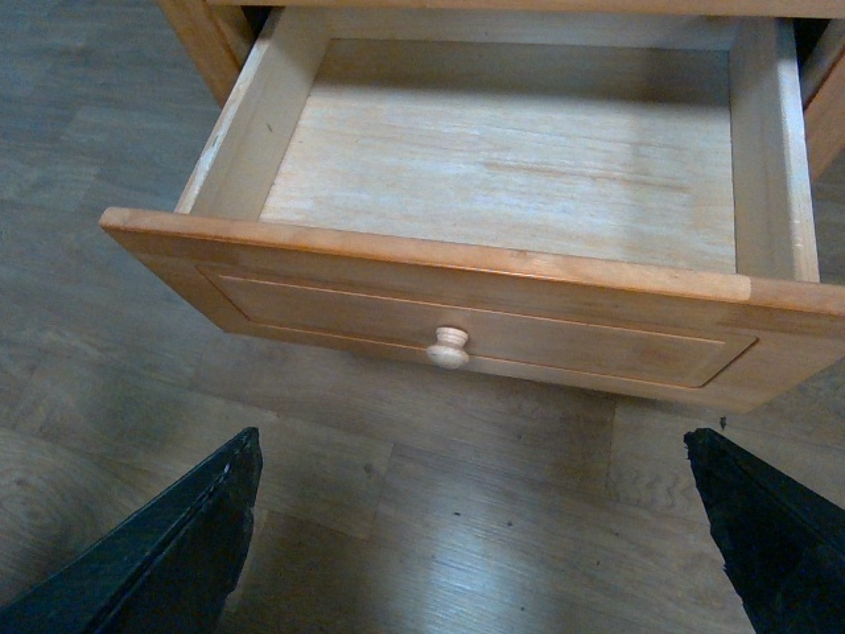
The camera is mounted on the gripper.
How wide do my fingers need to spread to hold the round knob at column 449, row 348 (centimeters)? For the round knob at column 449, row 348, the width is 2.0 cm.
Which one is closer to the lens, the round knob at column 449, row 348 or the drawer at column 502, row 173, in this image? Out of the round knob at column 449, row 348 and the drawer at column 502, row 173, closest to the camera is the round knob.
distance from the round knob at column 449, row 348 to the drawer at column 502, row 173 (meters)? The direct distance between the round knob at column 449, row 348 and the drawer at column 502, row 173 works out to 0.159 m.
